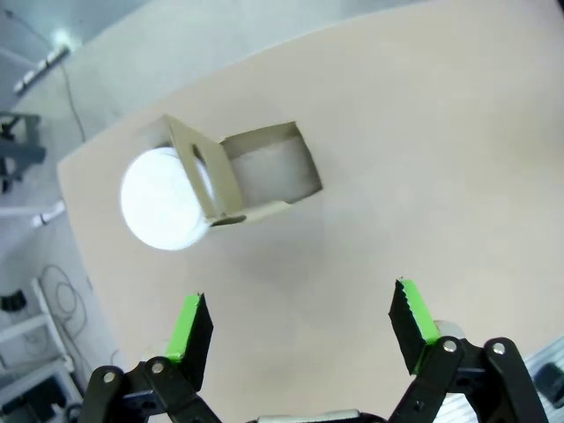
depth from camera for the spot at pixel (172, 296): 45.5 centimetres
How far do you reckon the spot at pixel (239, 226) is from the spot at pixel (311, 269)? 11.5 centimetres
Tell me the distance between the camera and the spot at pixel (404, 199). 40.9 centimetres
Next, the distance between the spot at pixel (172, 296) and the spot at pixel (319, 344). 22.9 centimetres
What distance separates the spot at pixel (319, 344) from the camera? 43.0 centimetres
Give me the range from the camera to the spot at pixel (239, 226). 43.8 centimetres
